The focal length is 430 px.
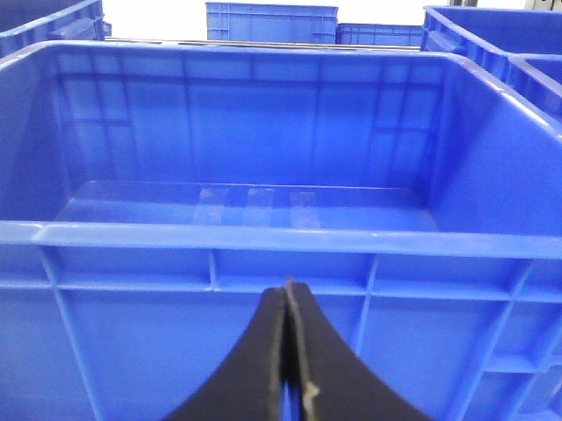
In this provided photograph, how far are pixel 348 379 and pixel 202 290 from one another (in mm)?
113

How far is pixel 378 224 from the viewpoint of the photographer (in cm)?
44.2

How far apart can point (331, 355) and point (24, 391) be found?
0.210 m

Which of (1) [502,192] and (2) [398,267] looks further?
(1) [502,192]

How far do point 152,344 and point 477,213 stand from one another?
10.80 inches

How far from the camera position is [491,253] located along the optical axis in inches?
6.32

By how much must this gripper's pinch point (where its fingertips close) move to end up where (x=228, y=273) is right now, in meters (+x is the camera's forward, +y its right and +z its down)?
(0.058, -0.023, -0.003)

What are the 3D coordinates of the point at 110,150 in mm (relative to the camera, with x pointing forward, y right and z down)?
(465, -188, -55)

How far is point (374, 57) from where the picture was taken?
41.9 centimetres

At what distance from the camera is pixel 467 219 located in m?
0.376

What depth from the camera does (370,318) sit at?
190mm

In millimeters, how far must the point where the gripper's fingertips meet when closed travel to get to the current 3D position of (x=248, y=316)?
75

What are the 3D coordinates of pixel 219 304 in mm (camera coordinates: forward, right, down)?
(184, -28, 44)

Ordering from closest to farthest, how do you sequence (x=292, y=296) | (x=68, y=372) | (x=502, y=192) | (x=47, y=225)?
(x=292, y=296) < (x=47, y=225) < (x=68, y=372) < (x=502, y=192)

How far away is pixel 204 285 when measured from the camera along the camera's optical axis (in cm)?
17.5

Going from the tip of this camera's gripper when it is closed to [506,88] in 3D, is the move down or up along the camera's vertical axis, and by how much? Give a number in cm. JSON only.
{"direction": "up", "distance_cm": 12.0}

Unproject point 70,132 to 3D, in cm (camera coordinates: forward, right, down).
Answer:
(44.6, -22.0, -7.1)

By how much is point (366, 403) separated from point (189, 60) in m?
0.402

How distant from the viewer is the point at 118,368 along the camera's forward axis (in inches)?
8.29

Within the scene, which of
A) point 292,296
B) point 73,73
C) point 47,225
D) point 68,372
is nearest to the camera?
point 292,296

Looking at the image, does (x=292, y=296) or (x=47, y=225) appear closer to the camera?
(x=292, y=296)

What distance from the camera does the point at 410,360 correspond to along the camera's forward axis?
0.682ft

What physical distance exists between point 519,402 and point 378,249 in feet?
0.425

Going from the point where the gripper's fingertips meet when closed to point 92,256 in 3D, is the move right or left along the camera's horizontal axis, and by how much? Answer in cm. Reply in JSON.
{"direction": "left", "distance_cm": 7.6}

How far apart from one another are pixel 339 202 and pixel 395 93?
127 mm

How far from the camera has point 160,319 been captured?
191 millimetres

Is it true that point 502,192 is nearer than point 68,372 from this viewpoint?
No
